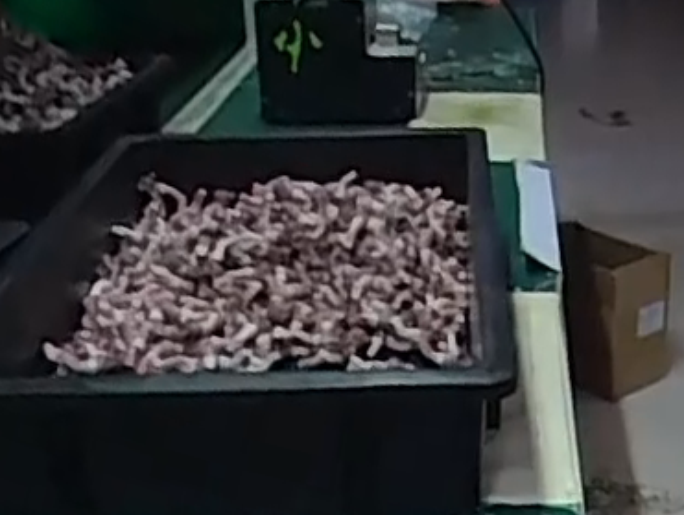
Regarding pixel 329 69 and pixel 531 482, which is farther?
pixel 329 69

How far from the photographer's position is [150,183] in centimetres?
94.3

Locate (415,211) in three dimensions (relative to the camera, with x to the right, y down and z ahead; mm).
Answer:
(55, -34, 834)

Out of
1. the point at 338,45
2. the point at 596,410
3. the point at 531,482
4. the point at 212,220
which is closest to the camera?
the point at 531,482

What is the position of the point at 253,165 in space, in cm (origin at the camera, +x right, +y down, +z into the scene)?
(-7.5, -7.8, 95.4)

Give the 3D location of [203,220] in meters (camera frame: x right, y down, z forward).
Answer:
(-0.107, -0.029, 0.871)

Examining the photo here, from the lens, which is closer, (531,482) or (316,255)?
(531,482)

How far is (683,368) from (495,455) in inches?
63.20

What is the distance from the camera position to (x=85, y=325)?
2.523ft

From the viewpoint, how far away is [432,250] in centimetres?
80.0

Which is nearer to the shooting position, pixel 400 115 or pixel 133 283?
pixel 133 283

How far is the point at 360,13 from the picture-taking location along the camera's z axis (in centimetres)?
122.1

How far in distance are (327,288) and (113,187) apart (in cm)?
25.7

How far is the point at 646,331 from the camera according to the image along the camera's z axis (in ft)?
7.168

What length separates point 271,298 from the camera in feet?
2.514

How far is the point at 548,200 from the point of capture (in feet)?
3.551

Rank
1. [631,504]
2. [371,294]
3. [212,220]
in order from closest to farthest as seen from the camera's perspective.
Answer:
[371,294] < [212,220] < [631,504]

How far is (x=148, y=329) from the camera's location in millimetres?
716

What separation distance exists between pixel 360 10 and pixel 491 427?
2.246 feet

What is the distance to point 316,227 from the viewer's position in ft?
2.643

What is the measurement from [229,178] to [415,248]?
225mm

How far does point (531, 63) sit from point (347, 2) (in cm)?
37.6

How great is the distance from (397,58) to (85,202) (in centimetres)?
47.4
